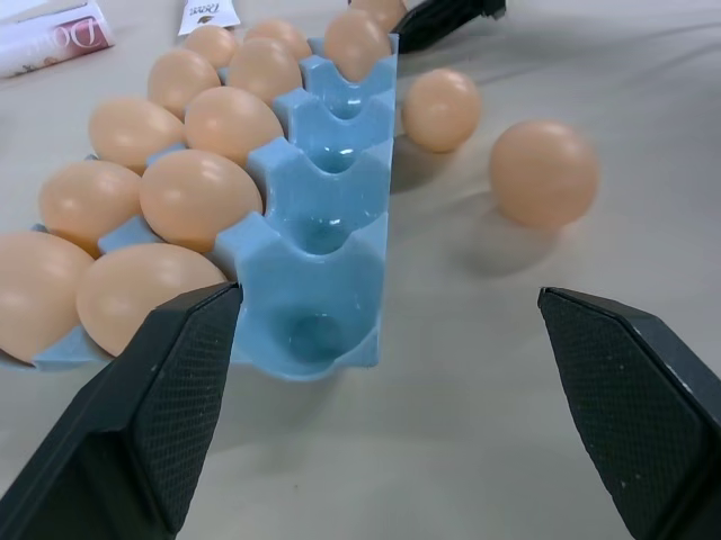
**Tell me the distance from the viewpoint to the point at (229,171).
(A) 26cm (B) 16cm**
(B)

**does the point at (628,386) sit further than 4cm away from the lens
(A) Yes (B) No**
(A)

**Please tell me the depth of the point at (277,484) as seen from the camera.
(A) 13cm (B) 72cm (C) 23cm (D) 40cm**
(A)

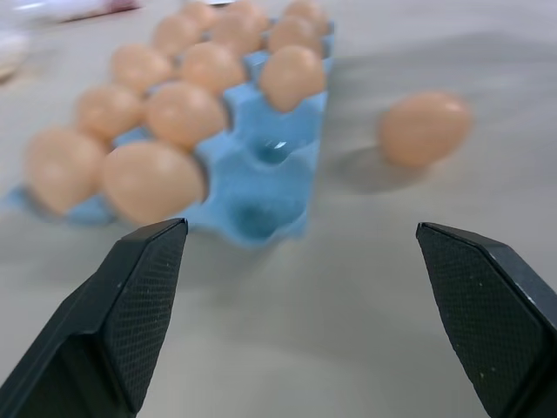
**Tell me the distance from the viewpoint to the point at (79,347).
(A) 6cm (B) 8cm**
(A)

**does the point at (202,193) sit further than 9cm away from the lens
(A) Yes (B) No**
(A)

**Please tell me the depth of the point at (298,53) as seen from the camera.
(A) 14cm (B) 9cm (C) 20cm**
(C)

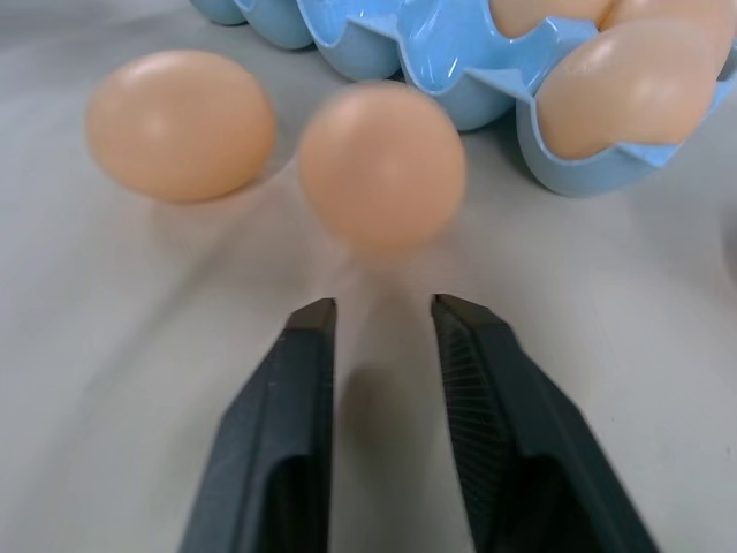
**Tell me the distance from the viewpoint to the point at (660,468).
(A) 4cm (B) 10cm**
(B)

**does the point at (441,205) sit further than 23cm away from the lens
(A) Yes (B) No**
(B)

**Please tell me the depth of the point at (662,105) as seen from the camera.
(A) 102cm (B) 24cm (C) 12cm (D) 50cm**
(C)

